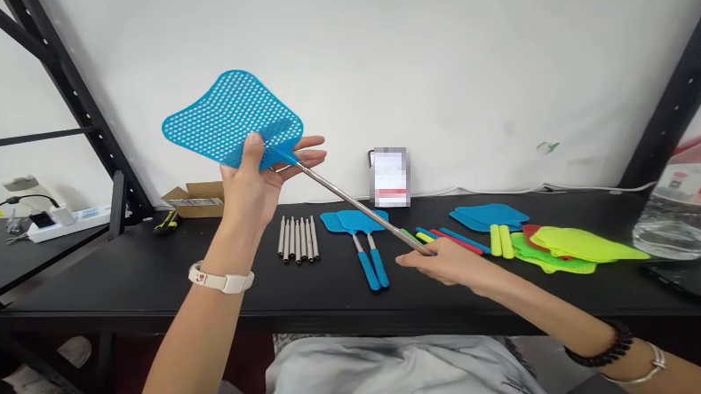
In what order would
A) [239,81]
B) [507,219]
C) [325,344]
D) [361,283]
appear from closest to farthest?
[239,81]
[361,283]
[325,344]
[507,219]

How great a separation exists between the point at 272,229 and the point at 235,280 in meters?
0.342

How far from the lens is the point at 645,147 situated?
65.2 centimetres

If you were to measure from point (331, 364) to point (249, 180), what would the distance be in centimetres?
41.0

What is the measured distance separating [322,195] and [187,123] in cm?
42.8

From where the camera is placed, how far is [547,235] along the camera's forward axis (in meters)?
0.485

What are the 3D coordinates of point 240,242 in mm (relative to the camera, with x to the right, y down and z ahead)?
(-96, 52, 236)

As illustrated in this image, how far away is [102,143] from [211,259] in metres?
0.620

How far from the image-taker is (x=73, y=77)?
0.501 meters

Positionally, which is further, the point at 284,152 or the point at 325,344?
the point at 325,344

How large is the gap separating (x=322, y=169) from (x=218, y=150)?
41.6cm

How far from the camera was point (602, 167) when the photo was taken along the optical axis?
0.686 meters

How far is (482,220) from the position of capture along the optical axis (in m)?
0.557

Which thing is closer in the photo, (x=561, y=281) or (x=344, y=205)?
(x=561, y=281)

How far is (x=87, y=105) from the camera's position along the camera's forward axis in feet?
1.749

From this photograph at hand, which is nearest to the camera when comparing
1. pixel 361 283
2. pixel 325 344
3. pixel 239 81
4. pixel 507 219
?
pixel 239 81

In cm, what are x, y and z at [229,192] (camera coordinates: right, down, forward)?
(-10.4, -0.5, 23.0)

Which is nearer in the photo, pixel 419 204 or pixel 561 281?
pixel 561 281

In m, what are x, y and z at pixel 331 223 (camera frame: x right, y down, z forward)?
(-0.040, 0.070, 0.567)

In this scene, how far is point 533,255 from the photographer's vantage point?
437mm

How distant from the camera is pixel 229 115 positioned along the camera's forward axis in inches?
9.32

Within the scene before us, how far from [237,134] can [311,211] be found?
40.9 cm

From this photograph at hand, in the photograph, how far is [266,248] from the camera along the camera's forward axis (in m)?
0.492
